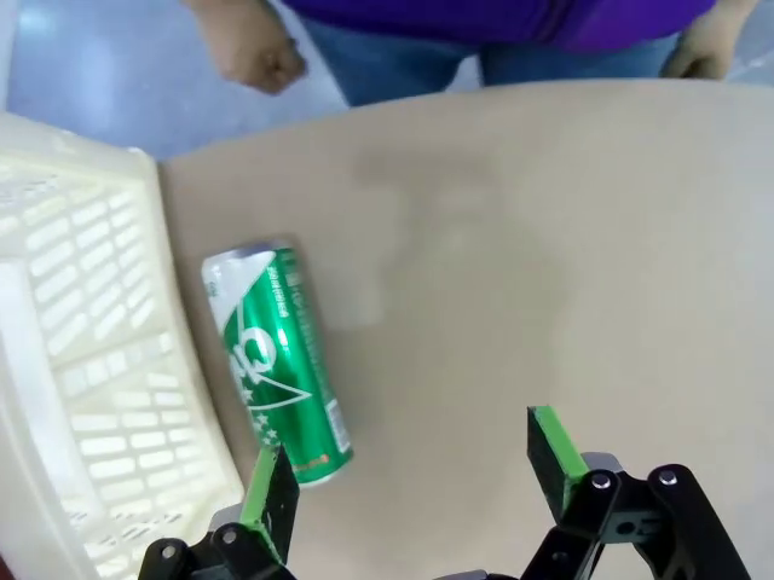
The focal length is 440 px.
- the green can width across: 0.05 m
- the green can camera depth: 0.22 m
